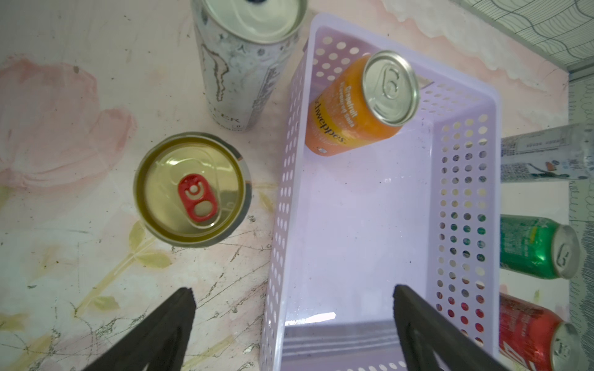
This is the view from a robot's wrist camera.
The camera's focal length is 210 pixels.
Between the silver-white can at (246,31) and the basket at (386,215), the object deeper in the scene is the basket.
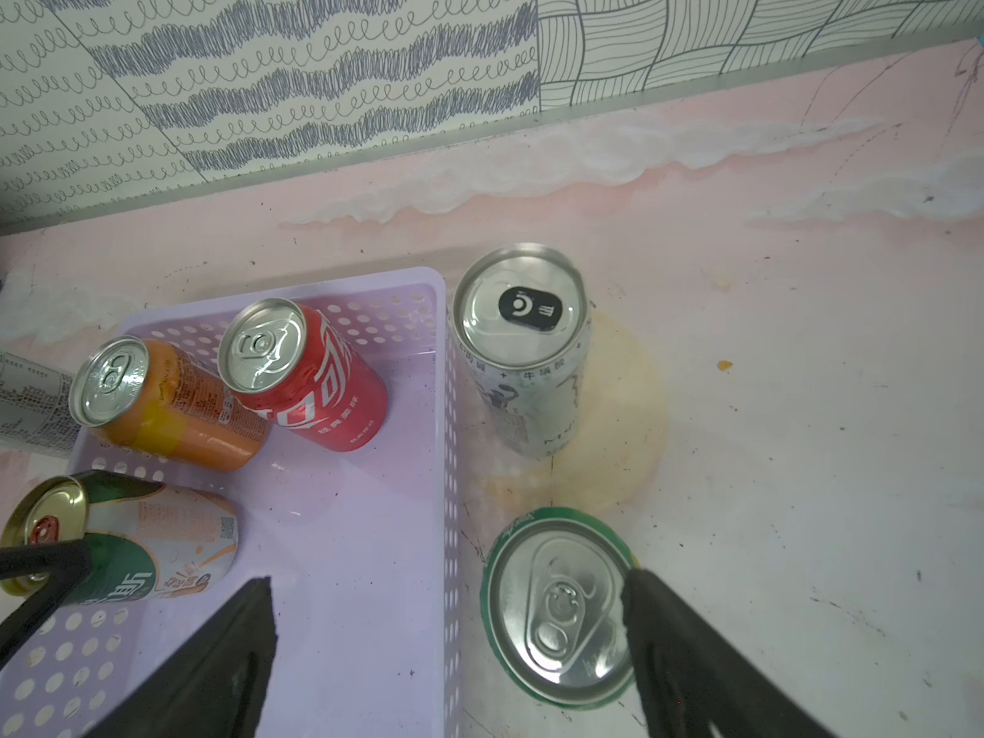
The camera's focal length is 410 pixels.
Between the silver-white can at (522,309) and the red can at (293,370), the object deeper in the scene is the red can.
